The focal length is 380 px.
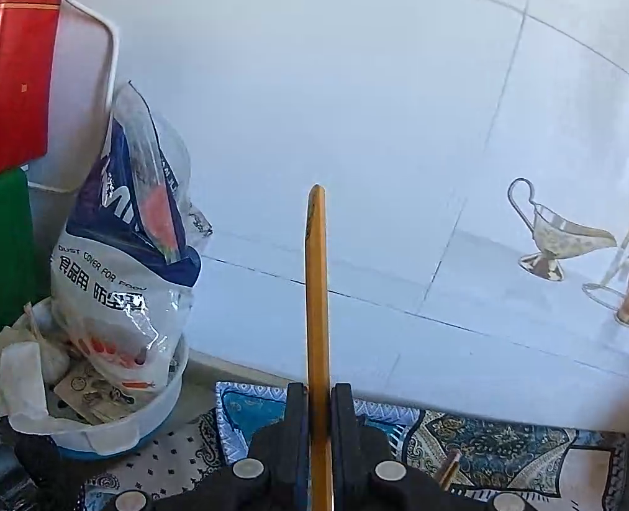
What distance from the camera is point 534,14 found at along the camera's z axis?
0.22m

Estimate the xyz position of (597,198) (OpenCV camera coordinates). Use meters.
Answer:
(0.251, -0.059, 0.271)

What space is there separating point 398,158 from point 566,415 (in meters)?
0.38

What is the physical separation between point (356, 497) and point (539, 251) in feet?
1.02

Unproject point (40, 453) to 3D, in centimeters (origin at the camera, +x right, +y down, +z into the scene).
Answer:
(-23.3, 15.7, 22.6)

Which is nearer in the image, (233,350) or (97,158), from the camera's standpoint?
(97,158)

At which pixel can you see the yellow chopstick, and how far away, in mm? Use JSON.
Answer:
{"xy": [316, 297], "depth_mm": 127}

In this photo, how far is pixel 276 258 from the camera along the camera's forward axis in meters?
0.35

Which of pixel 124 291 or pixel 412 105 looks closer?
pixel 124 291

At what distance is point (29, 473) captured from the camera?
21.1cm

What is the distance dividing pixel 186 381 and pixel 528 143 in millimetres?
427

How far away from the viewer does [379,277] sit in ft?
1.12

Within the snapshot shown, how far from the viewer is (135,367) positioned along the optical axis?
0.28 metres

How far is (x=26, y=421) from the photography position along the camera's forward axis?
0.686ft

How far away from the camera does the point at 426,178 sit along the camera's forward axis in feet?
0.97

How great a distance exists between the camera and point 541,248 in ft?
0.99

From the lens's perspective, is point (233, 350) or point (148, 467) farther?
point (233, 350)

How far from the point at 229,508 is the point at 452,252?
29.8cm
